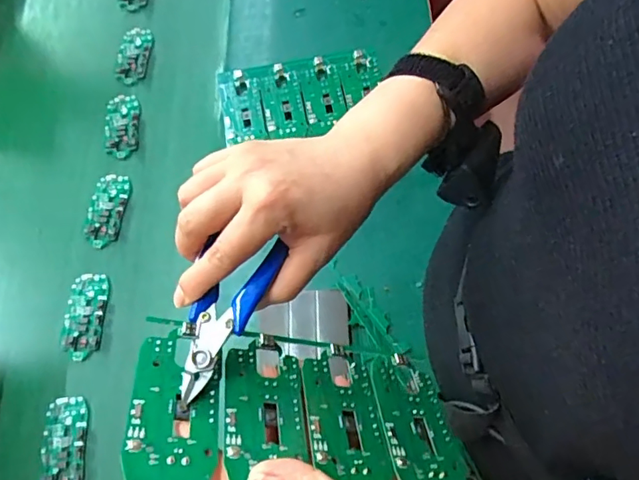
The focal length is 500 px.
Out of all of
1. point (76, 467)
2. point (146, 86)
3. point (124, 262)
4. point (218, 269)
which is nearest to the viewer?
point (218, 269)

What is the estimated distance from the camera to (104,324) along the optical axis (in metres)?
0.572

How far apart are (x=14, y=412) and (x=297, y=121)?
46.0cm

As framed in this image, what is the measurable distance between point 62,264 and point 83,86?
274mm

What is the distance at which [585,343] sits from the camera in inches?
10.94

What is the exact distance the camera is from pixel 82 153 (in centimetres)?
66.7

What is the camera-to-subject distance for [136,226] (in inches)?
24.53

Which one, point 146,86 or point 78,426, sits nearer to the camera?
point 78,426

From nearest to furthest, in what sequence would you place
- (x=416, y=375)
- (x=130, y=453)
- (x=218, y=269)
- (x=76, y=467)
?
1. (x=130, y=453)
2. (x=218, y=269)
3. (x=416, y=375)
4. (x=76, y=467)

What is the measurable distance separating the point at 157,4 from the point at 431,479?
2.438ft

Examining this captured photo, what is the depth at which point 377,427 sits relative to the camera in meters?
0.299

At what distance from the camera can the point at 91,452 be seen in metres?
0.519

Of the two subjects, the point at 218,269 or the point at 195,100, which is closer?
the point at 218,269

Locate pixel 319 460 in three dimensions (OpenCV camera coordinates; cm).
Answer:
(0.0, 11.8, 26.9)

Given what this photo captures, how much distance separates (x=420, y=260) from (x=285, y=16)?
41.8cm

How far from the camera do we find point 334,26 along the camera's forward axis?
0.724 m

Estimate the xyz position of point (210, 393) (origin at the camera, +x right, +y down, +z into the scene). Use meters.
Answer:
(-0.060, 0.084, 0.276)

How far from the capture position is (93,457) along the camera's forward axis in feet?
1.700

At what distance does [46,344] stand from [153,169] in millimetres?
249

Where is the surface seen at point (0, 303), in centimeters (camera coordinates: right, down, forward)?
(-37.4, 7.5, 59.1)

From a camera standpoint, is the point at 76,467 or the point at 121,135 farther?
the point at 121,135

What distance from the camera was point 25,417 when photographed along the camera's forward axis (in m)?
0.569

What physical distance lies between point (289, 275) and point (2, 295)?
18.46 inches
